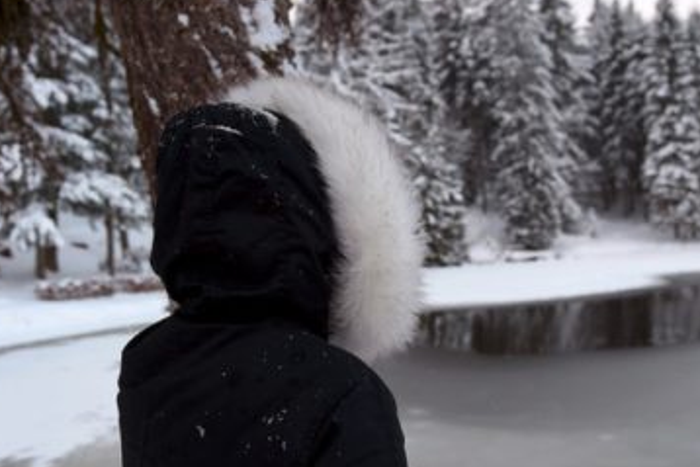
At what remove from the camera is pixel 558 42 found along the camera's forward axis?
160ft

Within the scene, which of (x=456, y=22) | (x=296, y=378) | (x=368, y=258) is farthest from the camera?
(x=456, y=22)

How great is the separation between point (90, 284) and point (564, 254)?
77.2ft

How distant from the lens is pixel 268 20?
95.9 inches

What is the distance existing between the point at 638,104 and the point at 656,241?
930 cm

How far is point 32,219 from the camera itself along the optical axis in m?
23.6

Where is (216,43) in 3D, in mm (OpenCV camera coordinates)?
(-418, -584, 2347)

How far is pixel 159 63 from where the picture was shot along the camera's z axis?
237 centimetres

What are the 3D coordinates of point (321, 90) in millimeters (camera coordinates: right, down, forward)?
(-55, -272, 1449)

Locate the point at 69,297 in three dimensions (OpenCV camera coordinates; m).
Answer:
(-9.01, 2.11, 23.45)

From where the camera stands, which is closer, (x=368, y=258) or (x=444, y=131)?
(x=368, y=258)

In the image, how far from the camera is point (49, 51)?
16.2ft

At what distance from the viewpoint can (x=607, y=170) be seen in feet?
162

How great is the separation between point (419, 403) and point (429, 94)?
2727cm

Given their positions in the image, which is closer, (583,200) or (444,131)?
(444,131)

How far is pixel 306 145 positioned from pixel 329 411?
1.52 feet

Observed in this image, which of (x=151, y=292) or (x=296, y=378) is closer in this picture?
(x=296, y=378)

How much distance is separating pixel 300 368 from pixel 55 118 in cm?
2585

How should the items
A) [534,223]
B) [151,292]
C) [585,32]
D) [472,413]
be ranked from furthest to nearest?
[585,32]
[534,223]
[151,292]
[472,413]

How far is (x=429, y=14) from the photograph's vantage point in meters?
47.3

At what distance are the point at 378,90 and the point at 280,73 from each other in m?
27.8

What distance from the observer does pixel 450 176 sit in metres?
35.0

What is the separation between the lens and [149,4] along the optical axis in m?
2.38
